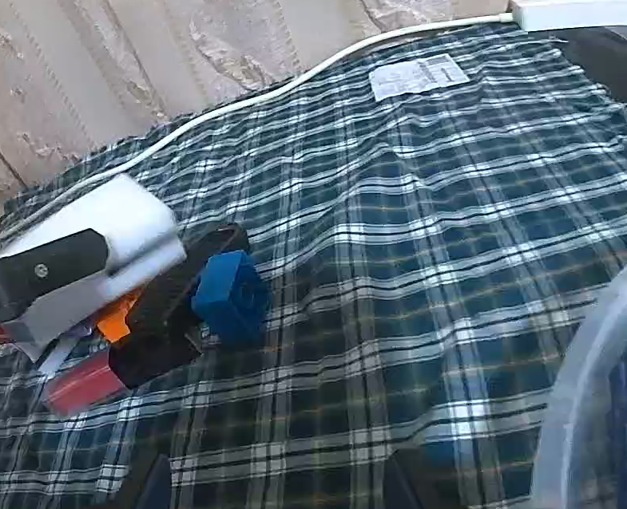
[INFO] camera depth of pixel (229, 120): 47 cm
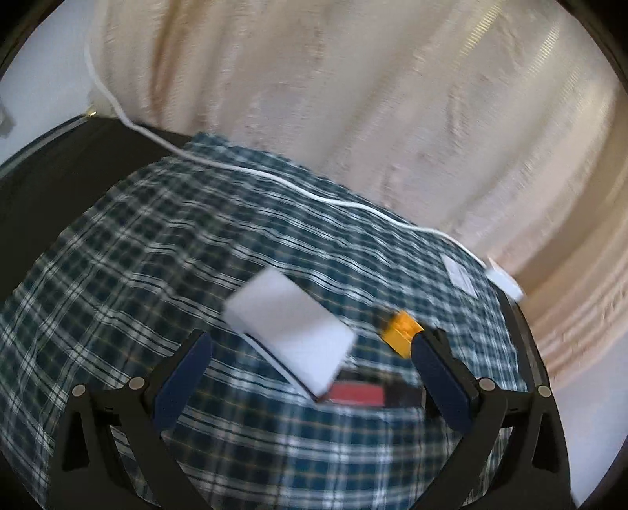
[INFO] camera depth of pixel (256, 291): 16 cm
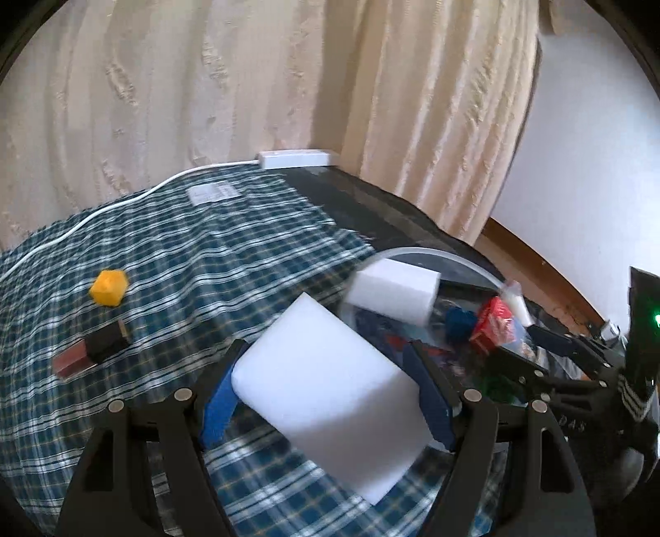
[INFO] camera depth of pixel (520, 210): 184 cm
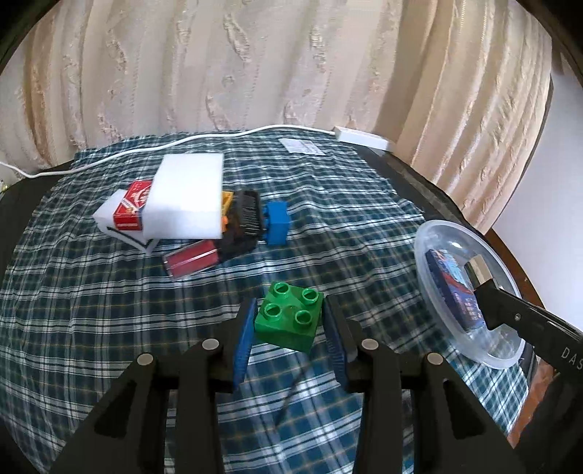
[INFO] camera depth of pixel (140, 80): 27 cm
